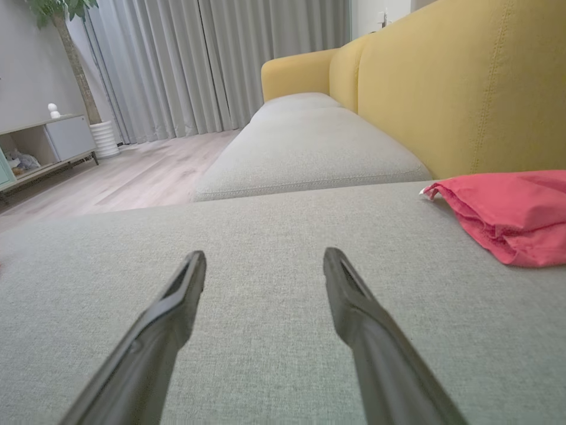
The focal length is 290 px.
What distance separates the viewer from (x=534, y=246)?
0.255m

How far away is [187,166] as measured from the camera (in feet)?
7.648

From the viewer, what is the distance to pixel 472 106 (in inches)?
22.23

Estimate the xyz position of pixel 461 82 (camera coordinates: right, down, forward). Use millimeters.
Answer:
(336, -244, 585)

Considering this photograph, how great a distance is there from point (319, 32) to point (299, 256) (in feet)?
12.135

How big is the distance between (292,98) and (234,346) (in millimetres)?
2299

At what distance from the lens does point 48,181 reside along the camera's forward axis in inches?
98.10

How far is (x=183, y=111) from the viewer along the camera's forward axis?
12.118 ft

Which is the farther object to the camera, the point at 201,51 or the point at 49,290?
the point at 201,51

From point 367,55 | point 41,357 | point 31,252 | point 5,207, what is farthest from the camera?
point 5,207

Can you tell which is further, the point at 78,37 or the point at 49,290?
the point at 78,37

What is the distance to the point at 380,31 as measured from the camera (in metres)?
1.270

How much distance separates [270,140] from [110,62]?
11.944ft

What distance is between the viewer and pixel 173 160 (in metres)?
2.600

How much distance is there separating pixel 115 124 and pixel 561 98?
4.313 meters

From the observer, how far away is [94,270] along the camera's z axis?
12.21 inches

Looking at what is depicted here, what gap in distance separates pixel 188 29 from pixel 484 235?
12.837ft

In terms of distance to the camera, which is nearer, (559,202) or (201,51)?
(559,202)

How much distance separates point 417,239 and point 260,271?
6.30 inches

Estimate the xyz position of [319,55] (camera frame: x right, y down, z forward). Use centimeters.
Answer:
(31.6, -136.6, 267.8)

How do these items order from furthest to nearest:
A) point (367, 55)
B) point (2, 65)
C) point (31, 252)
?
point (2, 65) > point (367, 55) > point (31, 252)

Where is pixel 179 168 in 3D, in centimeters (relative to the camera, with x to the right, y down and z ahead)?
(-82.3, -34.8, 228.9)

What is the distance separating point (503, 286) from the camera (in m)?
0.233
